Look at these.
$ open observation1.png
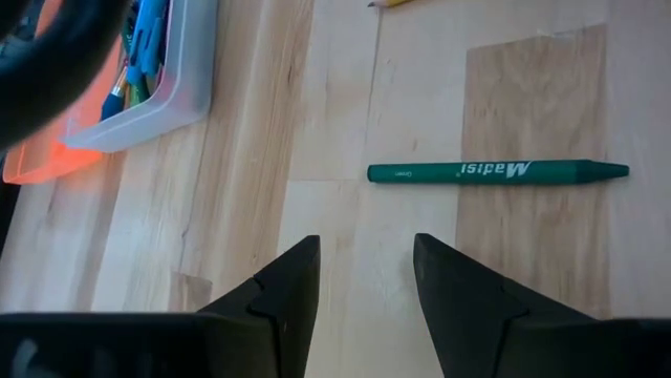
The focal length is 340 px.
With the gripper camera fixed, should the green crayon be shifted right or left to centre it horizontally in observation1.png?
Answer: Left.
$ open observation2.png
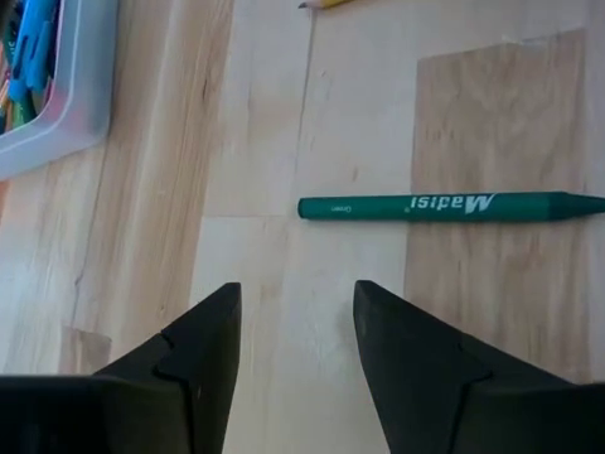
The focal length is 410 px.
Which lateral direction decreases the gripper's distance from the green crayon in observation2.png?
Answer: Right.
